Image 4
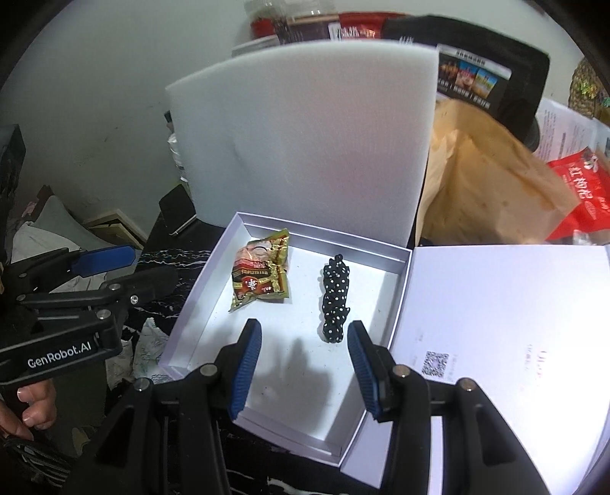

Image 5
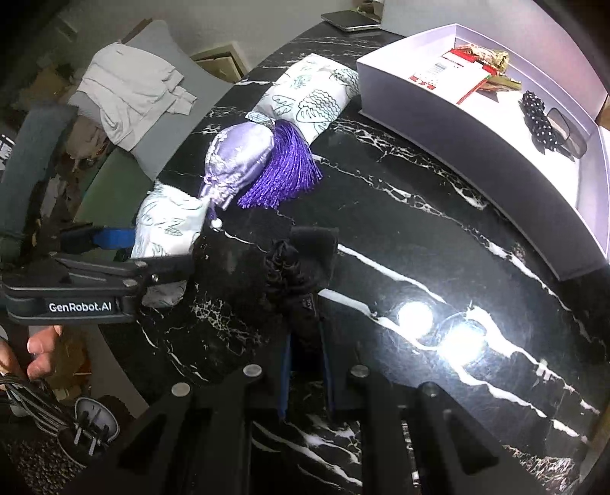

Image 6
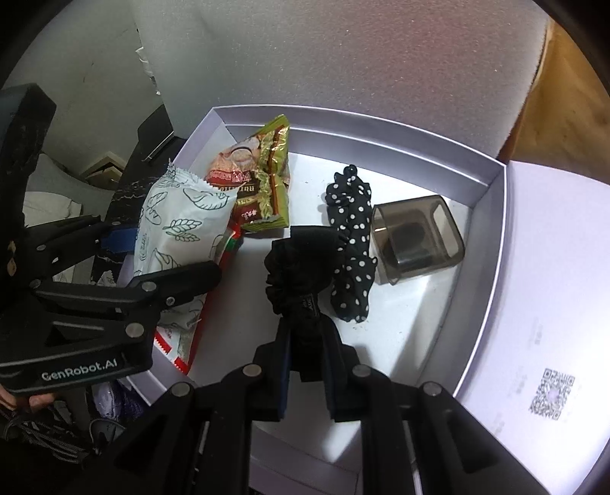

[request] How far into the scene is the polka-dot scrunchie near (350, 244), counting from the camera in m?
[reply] 0.139
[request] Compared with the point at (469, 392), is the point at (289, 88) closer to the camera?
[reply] nope
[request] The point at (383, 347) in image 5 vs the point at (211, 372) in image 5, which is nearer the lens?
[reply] point at (383, 347) in image 5
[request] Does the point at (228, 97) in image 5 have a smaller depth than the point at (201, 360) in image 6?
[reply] nope
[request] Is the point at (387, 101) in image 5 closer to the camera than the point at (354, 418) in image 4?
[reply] yep
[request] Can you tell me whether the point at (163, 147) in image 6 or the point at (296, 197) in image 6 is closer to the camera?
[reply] point at (296, 197) in image 6
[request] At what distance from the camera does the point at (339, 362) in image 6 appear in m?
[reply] 0.082
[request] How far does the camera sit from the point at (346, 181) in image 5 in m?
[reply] 0.165
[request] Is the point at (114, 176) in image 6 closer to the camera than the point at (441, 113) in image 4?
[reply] nope
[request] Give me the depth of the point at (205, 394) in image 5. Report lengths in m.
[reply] 0.065
